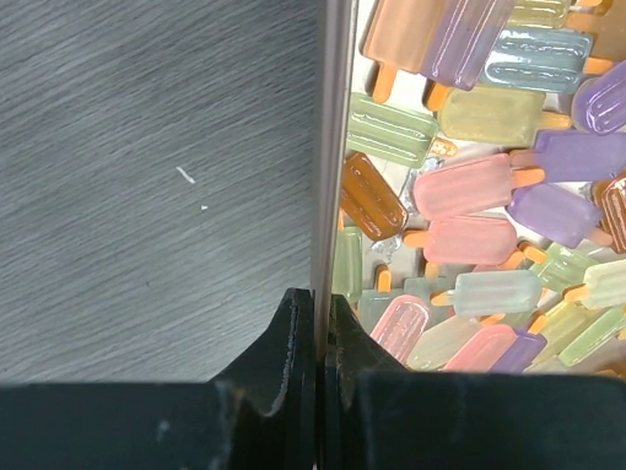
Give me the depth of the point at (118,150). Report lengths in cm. 23.2 cm.
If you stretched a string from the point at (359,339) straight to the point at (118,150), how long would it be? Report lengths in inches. About 7.0 in apart.
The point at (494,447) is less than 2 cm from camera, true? No.
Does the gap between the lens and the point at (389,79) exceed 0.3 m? No.
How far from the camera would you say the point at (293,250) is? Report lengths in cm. Estimated at 24.7 cm.
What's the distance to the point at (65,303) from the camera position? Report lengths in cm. The point at (65,303) sits about 25.0 cm away.
